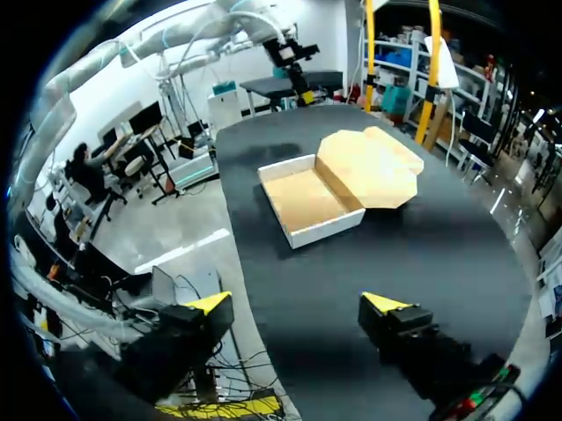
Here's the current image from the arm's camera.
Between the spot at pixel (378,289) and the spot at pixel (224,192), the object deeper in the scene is the spot at pixel (224,192).
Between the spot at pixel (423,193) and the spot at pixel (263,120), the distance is 26.5 inches.
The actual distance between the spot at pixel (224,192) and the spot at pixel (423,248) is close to 18.3 inches.
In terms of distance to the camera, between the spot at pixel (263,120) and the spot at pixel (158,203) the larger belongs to the spot at pixel (158,203).
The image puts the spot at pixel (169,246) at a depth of 52.0 inches.
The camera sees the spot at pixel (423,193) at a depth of 14.4 inches.
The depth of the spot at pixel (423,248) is 10.7 inches.
